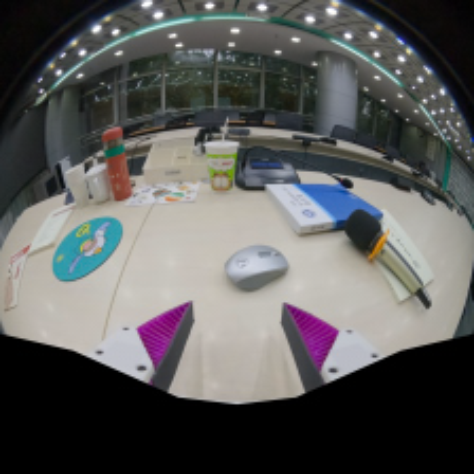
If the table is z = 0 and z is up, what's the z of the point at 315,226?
20 mm

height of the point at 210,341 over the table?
0 mm

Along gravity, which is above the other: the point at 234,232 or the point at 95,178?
The point at 95,178

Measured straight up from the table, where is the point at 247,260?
34 mm

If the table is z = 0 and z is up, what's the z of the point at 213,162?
92 mm

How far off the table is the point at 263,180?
24 mm

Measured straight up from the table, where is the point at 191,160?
61 mm

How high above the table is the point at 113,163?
118 mm

